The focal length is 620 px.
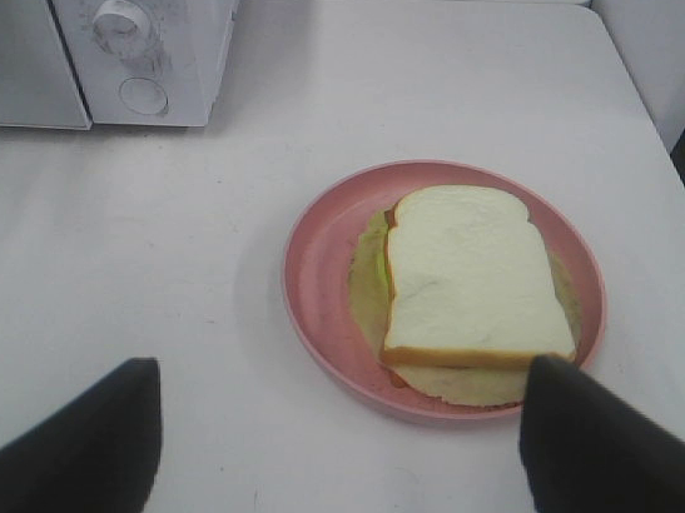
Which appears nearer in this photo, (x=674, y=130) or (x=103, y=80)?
(x=103, y=80)

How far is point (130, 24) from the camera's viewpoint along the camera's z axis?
16.55 inches

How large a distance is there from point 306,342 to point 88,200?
22.1 cm

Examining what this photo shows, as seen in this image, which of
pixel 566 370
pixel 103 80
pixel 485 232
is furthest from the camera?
pixel 103 80

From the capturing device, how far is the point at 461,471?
0.356 metres

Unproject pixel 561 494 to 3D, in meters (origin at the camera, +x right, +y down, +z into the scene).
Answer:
(0.036, 0.040, 0.106)

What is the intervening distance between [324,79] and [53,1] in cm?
23.9

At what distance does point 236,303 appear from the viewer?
0.422 m

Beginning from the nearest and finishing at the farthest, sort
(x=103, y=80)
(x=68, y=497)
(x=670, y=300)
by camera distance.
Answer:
(x=68, y=497)
(x=670, y=300)
(x=103, y=80)

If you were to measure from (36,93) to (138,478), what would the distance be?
0.460 m

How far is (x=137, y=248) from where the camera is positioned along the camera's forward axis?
1.473ft

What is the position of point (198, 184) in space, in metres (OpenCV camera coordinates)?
(-0.113, -0.057, 0.491)

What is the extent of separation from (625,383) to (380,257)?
0.171 m

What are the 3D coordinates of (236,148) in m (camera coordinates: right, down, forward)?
(-0.088, -0.090, 0.518)

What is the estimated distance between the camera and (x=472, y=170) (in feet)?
1.544

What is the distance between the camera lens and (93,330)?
40.6cm

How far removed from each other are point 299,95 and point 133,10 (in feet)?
0.581

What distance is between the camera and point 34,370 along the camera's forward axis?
38.7 cm

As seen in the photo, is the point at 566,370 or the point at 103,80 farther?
the point at 103,80

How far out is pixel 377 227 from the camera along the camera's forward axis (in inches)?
16.71

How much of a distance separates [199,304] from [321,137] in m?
0.190

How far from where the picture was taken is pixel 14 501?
71 millimetres

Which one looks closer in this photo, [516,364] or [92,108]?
[516,364]
